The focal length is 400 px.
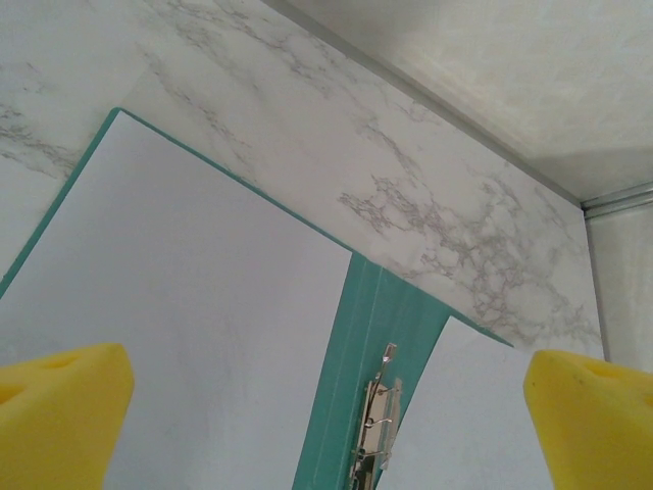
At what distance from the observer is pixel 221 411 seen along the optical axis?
0.265 m

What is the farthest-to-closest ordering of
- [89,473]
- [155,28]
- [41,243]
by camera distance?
[155,28] → [41,243] → [89,473]

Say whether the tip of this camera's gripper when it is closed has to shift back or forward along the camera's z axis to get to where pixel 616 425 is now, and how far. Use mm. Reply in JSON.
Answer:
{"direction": "back", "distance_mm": 29}

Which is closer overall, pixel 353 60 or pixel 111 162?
pixel 111 162

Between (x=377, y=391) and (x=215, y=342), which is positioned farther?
(x=377, y=391)

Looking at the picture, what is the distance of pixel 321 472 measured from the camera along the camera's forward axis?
29.8 cm

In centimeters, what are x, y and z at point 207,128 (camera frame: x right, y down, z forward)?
(-9.1, -8.9, 30.9)

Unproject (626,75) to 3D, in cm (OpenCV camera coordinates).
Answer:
(34.8, -19.4, 45.5)

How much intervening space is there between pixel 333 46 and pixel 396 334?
30.4cm

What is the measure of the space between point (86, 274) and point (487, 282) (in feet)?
1.394

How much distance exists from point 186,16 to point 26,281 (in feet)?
0.768

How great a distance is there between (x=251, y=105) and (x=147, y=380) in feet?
0.745

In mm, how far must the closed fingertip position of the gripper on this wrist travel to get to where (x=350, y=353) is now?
252

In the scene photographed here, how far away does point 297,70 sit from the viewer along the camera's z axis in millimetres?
380

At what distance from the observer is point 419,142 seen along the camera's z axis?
18.54 inches

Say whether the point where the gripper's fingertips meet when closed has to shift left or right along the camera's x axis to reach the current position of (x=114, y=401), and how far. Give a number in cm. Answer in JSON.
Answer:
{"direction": "left", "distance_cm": 4.8}

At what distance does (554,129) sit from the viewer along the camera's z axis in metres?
0.565

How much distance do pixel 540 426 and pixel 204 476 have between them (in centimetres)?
22.9

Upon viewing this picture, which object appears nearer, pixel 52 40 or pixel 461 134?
pixel 52 40

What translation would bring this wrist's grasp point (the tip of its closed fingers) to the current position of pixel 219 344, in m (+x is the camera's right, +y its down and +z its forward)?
(-0.073, 0.040, 0.179)

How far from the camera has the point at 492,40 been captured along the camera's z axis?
16.91 inches

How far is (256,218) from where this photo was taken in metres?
0.315

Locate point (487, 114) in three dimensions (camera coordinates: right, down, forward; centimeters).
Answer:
(22.5, -17.8, 55.2)

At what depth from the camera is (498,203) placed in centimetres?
54.9

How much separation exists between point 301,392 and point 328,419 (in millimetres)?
33

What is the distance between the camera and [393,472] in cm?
33.6

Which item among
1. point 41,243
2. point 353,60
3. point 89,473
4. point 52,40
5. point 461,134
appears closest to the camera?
point 89,473
